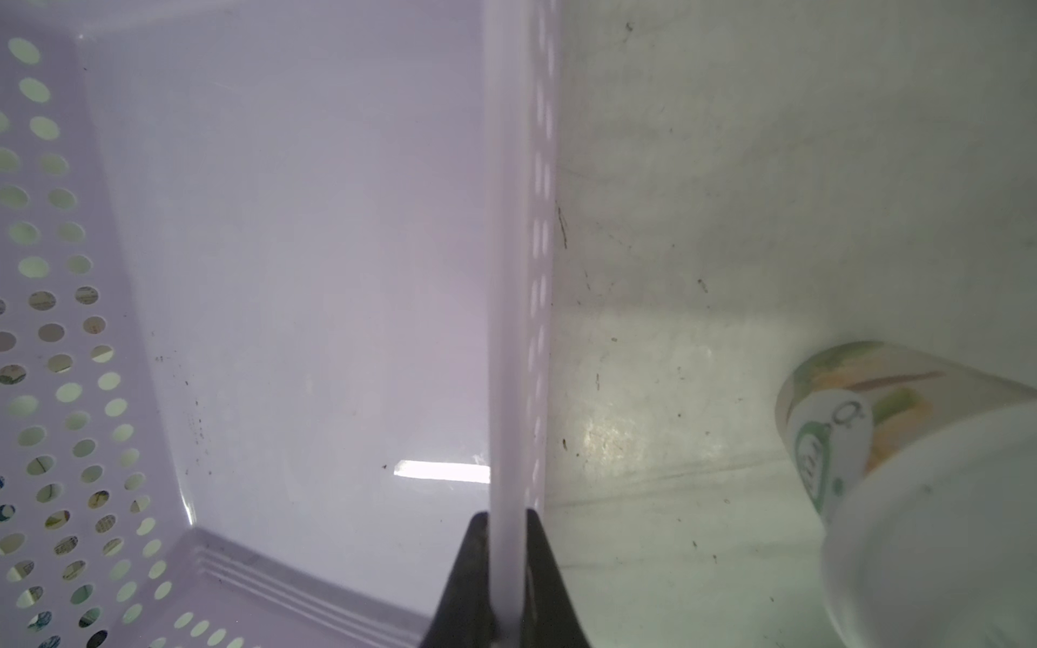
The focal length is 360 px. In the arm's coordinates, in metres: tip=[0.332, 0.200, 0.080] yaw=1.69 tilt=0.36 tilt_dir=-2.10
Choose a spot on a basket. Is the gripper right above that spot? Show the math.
Basket: at (261, 318)
Where the gripper would land: (550, 414)
Gap right in the picture ≈ -0.142 m
Gap up in the picture ≈ 0.031 m
Picture right, in the arm's axes = (cos(yaw), sin(yaw)) = (cos(1.69), sin(1.69)) = (-0.119, 0.993)
Picture up, in the arm's axes = (-sin(yaw), cos(yaw)) = (-0.993, -0.119)
Move = gap right * picture right + gap up * picture up = -0.142 * (-0.119, 0.993) + 0.031 * (-0.993, -0.119) = (-0.014, -0.145) m
Goal = tip + move = (0.332, 0.200) + (-0.014, -0.145) = (0.318, 0.055) m
Length of the move = sqrt((-0.014)^2 + (-0.145)^2) = 0.146 m
Lined up (within 0.02 m)? 0.146 >= 0.02, so no
